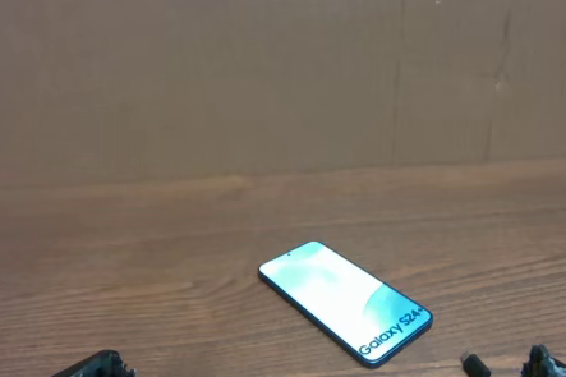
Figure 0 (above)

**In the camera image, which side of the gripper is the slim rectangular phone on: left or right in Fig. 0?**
right

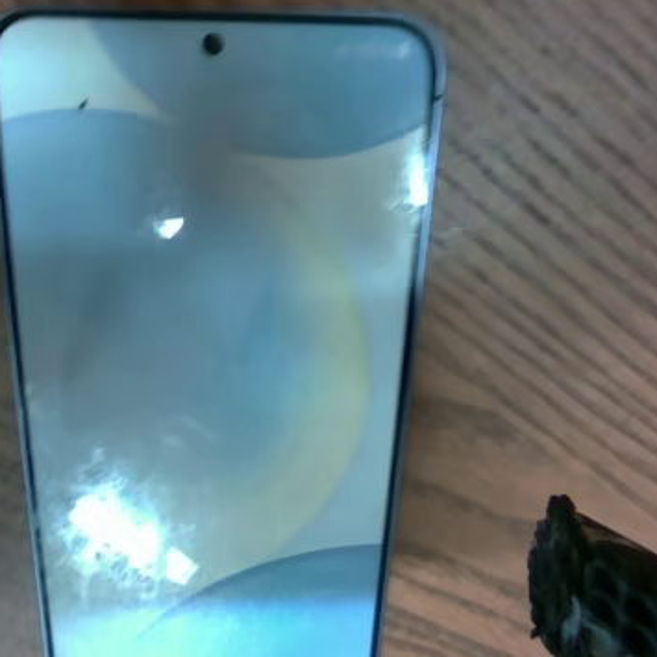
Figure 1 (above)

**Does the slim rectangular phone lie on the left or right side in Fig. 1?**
left

